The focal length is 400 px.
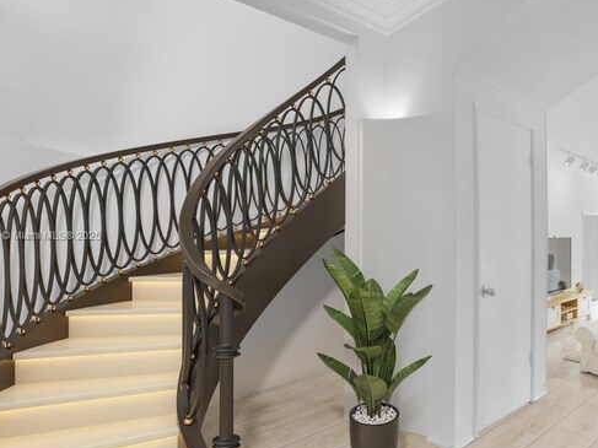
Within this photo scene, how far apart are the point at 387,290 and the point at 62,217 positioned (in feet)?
8.93

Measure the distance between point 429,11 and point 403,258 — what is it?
5.82 feet

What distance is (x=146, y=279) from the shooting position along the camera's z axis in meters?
3.31

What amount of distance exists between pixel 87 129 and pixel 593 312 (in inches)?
344

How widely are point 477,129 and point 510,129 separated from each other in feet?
1.69

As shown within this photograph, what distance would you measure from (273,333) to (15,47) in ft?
11.1

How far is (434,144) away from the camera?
276 centimetres

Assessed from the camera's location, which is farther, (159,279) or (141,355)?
(159,279)

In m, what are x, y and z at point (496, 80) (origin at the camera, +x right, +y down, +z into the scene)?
(1.52, -1.10, 3.00)

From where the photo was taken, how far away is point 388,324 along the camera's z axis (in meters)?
2.35

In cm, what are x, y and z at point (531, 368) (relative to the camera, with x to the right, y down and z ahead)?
(200, 125, 328)

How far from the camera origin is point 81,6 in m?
3.99

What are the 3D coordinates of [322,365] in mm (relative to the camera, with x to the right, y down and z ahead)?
(269, 1583, 4462)

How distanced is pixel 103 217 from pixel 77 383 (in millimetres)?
1209

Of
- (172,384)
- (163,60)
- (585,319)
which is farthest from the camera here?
(585,319)

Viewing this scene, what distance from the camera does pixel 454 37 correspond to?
269 cm

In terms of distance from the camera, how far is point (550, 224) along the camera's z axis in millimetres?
6723

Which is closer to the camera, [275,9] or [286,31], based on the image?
[275,9]

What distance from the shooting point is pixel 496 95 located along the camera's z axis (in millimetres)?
3064

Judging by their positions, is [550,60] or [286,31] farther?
[286,31]

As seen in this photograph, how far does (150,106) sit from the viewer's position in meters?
4.12

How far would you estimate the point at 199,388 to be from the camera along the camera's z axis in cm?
207

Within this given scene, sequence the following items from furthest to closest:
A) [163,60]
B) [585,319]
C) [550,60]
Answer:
[585,319]
[163,60]
[550,60]
